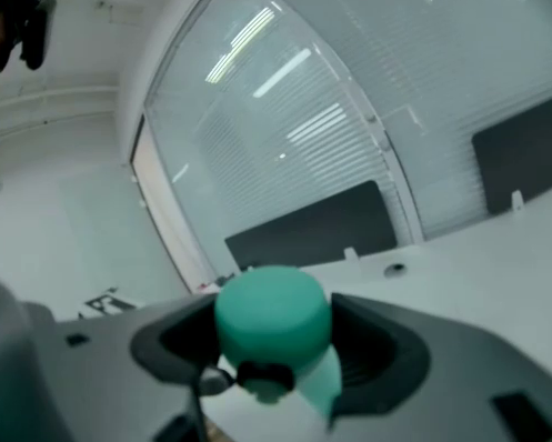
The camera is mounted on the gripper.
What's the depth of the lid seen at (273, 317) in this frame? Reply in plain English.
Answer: I'd estimate 2.8 inches.
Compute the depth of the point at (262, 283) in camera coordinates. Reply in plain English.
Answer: Approximately 3.4 inches.
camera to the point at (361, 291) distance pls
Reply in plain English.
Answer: Somewhere near 16.2 inches.
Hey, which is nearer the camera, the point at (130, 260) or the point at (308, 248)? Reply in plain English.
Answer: the point at (308, 248)
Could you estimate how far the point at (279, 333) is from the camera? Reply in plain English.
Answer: Depth: 2.6 inches.
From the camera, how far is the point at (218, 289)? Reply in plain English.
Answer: 37.6 inches, roughly.
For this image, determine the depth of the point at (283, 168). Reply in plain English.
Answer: Estimated at 24.7 inches.
